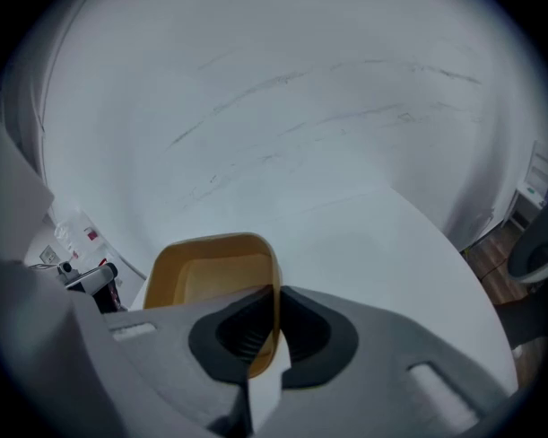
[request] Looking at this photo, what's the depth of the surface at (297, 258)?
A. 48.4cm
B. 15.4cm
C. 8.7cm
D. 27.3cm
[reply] D.
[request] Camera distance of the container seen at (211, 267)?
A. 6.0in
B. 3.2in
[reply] A.
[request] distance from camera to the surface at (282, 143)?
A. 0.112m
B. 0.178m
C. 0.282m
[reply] C.
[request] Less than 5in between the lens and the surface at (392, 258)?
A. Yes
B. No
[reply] B.
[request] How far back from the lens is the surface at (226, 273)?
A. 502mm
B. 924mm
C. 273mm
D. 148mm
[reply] D.
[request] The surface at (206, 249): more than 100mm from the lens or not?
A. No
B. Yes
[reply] B.
